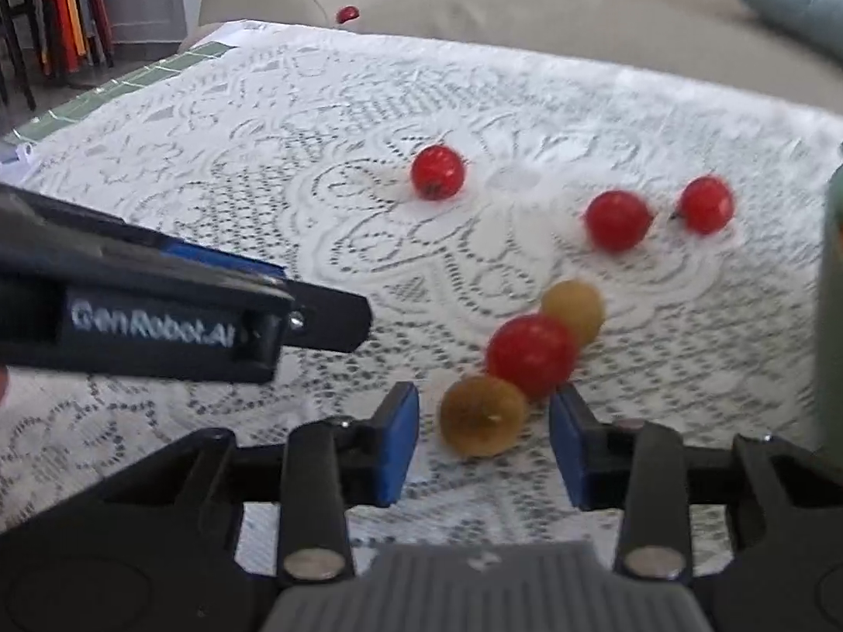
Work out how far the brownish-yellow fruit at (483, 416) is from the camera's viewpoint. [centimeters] roughly 17.7 cm
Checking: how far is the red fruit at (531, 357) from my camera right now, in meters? roughly 0.192 m
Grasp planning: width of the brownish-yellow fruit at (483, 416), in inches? roughly 1.1 in
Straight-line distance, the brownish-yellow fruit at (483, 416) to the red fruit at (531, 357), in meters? roughly 0.027 m
